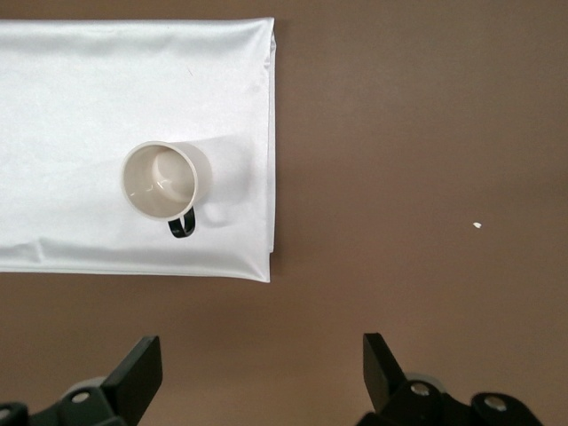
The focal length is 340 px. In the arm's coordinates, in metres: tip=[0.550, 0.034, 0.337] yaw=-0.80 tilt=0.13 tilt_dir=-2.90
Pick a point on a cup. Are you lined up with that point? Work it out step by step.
Cup: pixel (166, 175)
Where the gripper would land: (290, 204)
Error right in the image ≈ -0.175 m
Error up in the image ≈ 0.042 m
Image right, in the arm's axes = (cos(yaw), sin(yaw)) = (cos(-0.80), sin(-0.80)) = (0.697, -0.717)
Image up, in the arm's axes = (-sin(yaw), cos(yaw)) = (0.717, 0.697)
Move = error right · image right + error up · image up = -0.175 · (0.697, -0.717) + 0.042 · (0.717, 0.697) = (-0.092, 0.155) m
New position = tip + move = (0.550, 0.034) + (-0.092, 0.155) = (0.458, 0.189) m
Distance to move = √((-0.092)² + 0.155²) = 0.180 m
Lined up (within 0.02 m)? 0.180 ≥ 0.02, so no
